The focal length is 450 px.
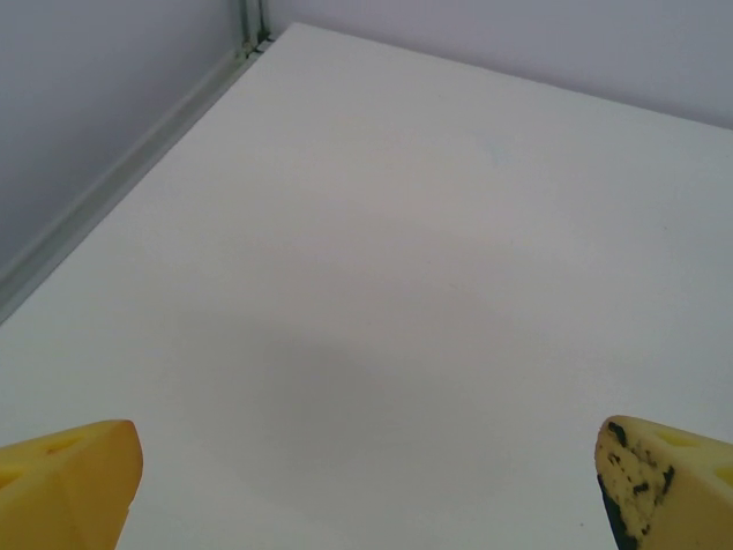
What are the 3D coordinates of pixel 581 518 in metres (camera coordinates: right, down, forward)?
(0.110, 0.124, 0.230)

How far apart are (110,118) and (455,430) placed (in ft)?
1.248

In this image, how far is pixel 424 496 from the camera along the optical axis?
0.231 m

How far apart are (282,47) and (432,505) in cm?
45.0

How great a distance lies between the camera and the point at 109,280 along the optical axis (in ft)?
0.957

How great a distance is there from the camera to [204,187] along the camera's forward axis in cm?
34.7

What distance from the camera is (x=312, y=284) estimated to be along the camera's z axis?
301mm

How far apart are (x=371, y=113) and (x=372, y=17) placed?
160 millimetres

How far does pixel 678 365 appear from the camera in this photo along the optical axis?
0.287m

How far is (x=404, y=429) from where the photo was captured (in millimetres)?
250

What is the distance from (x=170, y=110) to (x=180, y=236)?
214 millimetres

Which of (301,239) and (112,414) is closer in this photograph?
(112,414)

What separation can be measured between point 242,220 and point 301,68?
21.0 cm

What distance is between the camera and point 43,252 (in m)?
0.346

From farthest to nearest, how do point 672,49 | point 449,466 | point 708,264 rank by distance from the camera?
1. point 672,49
2. point 708,264
3. point 449,466

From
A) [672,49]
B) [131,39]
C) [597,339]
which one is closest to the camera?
[597,339]

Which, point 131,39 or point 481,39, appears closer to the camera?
point 131,39

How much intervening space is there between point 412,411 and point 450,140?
25.1 centimetres

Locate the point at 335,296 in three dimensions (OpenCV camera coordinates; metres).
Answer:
(-0.021, 0.014, 0.298)

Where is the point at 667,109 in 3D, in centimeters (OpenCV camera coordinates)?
(31.5, -17.3, 47.2)

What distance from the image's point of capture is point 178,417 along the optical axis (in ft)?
0.801

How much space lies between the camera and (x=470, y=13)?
468 millimetres

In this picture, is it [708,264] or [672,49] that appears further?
[672,49]
